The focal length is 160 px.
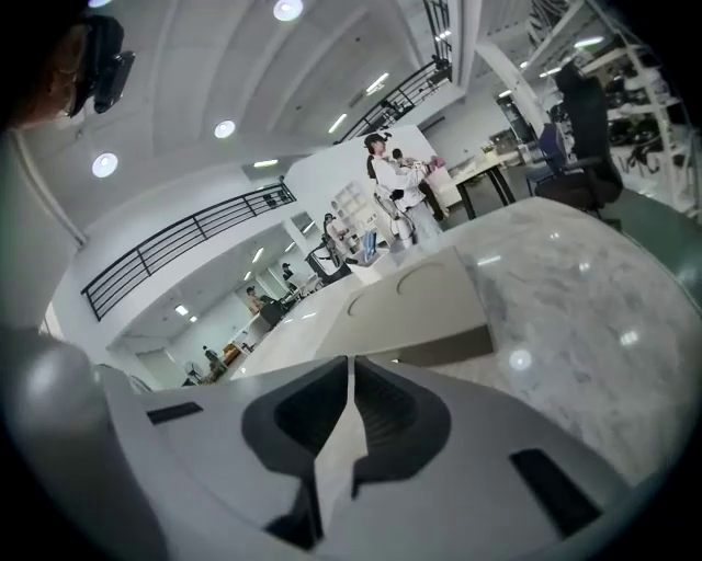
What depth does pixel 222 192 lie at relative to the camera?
365.2cm

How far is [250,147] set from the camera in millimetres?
4118

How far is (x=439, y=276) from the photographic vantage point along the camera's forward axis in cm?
22.5

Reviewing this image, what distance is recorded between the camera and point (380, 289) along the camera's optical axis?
31.9 centimetres

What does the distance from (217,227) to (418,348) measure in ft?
16.109

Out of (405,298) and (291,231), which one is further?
(291,231)

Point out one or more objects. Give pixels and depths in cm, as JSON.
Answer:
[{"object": "drawer", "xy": [444, 350], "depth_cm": 14.9}]

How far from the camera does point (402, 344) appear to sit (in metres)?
0.167

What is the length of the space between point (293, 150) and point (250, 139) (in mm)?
1741

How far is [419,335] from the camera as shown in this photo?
0.162m

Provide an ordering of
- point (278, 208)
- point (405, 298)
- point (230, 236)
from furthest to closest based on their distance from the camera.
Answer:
point (278, 208), point (230, 236), point (405, 298)

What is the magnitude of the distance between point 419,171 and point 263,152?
5.946m

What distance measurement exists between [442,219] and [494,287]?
3.384 meters

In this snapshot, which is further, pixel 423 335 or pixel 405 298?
pixel 405 298

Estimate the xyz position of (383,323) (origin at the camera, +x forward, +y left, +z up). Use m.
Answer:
(0.222, -0.042, -0.064)

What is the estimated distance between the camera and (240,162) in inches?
157.03

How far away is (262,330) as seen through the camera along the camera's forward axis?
217.1 cm

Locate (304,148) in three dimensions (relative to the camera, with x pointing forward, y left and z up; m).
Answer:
(5.746, 2.003, 5.360)
